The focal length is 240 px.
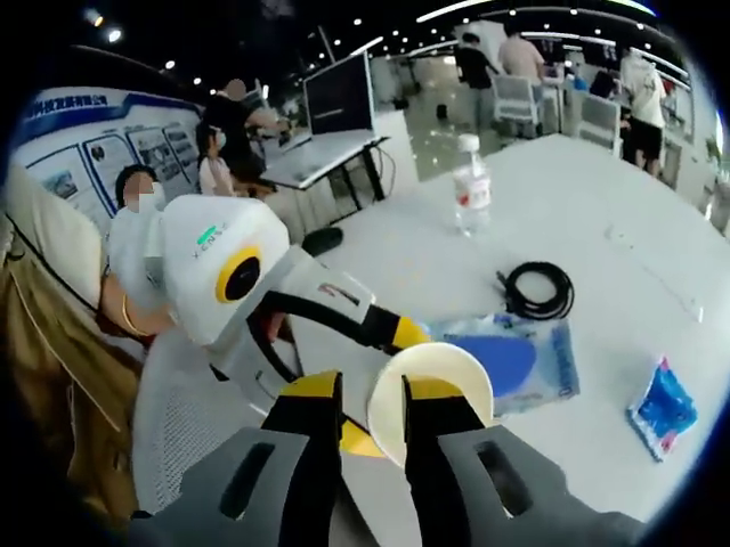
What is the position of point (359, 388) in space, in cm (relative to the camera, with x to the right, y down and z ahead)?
(-1.2, 14.6, 27.0)

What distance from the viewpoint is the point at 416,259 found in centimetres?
40.4

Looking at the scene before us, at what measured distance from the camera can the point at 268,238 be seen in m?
0.099

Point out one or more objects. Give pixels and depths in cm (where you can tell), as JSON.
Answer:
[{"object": "clear bag", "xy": [536, 359]}, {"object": "plastic bottle", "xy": [470, 189], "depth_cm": 33.5}, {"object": "black mouse", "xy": [322, 241], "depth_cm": 49.6}, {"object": "small blue packet", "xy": [659, 410]}, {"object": "cup", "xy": [440, 359], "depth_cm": 12.3}, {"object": "coiled black cable", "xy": [536, 292]}]

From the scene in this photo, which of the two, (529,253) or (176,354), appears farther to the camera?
(176,354)

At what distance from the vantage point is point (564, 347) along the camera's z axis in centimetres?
19.9

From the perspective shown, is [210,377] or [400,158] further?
[400,158]

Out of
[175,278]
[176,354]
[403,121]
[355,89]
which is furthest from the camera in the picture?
[403,121]

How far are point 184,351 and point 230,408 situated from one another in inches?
9.24

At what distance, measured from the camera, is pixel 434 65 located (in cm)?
329.1

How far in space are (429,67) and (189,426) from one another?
5.428 meters

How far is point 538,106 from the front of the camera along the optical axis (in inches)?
65.94

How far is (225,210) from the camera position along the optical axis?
8.1 centimetres

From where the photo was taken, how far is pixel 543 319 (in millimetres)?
245

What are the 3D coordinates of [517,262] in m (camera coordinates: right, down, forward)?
(0.232, -0.010, 0.331)

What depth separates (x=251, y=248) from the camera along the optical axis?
0.089 meters

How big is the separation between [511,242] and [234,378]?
0.422 metres

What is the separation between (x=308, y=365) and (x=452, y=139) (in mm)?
3835
